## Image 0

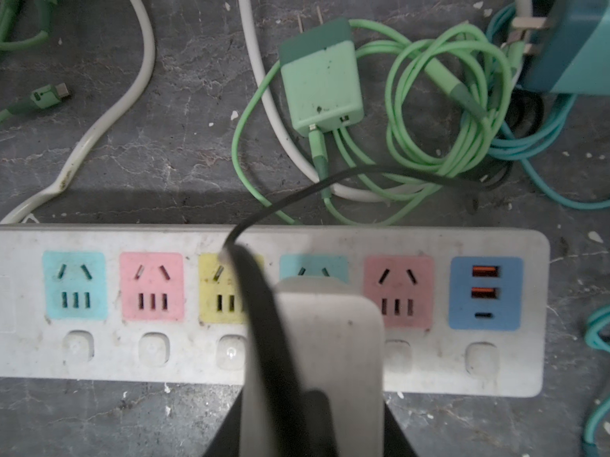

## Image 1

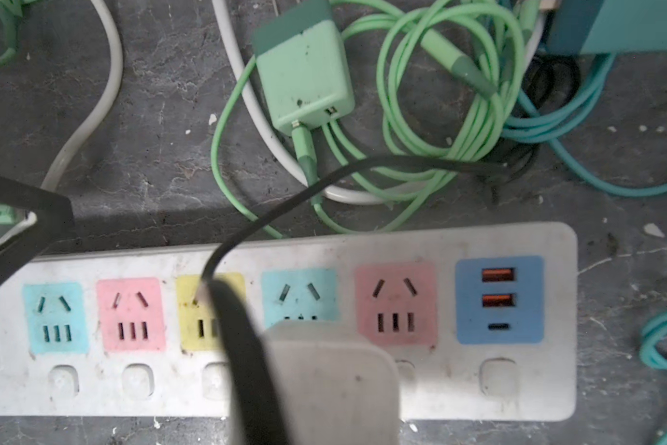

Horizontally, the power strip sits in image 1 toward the left.
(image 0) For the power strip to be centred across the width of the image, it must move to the right.
